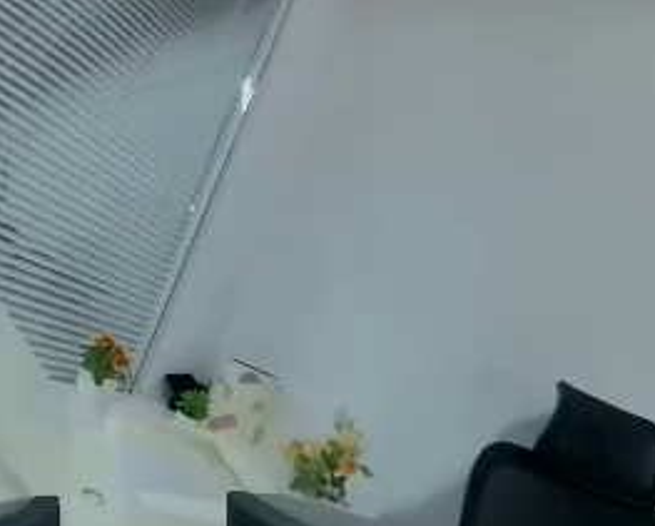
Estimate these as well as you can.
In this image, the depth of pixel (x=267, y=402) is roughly 90.7 cm.
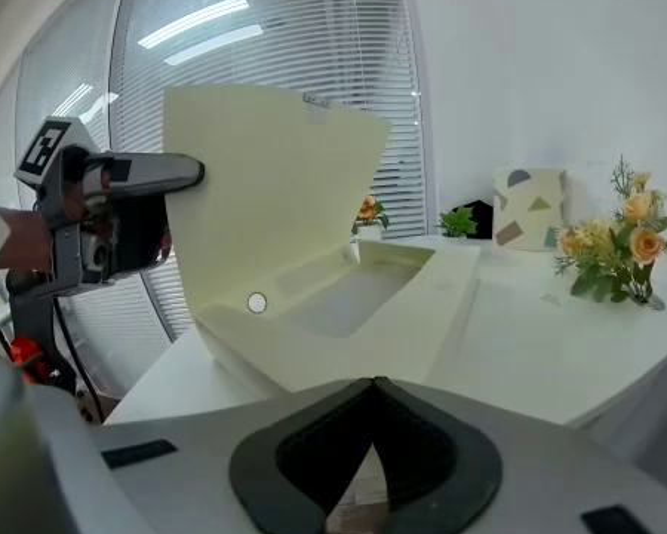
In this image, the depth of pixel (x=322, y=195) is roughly 29.8 cm.
